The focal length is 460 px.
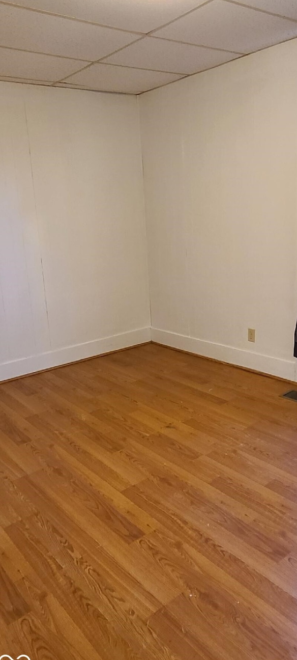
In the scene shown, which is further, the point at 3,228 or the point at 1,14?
the point at 3,228

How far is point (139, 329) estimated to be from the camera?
449 cm

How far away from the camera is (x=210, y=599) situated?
1.57 meters

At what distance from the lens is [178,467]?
7.74 feet

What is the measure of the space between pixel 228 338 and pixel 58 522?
2.18 meters

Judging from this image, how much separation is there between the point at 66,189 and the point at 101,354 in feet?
4.83

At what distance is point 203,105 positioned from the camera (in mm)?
3524

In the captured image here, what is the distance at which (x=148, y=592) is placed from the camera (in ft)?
5.27

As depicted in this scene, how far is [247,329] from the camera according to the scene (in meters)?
3.57

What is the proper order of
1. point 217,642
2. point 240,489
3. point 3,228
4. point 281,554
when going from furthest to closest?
1. point 3,228
2. point 240,489
3. point 281,554
4. point 217,642

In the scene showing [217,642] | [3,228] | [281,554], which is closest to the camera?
[217,642]

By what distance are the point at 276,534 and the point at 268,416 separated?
3.48 feet

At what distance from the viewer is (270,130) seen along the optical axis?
3.10m

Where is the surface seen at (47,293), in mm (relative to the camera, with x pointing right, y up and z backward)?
(-836, 305, -3812)

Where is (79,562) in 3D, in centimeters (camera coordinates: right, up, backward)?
(-26, -88, -176)

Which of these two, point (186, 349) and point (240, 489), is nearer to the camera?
point (240, 489)

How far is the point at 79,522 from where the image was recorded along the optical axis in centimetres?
199

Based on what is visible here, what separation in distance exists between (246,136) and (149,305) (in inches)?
72.2

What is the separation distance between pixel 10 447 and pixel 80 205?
213 centimetres

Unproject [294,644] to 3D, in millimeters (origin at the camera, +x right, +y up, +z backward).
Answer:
(437, -943, -1398)

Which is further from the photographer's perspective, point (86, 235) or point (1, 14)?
point (86, 235)

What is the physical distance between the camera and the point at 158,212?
417cm

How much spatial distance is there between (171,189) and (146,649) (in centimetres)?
338
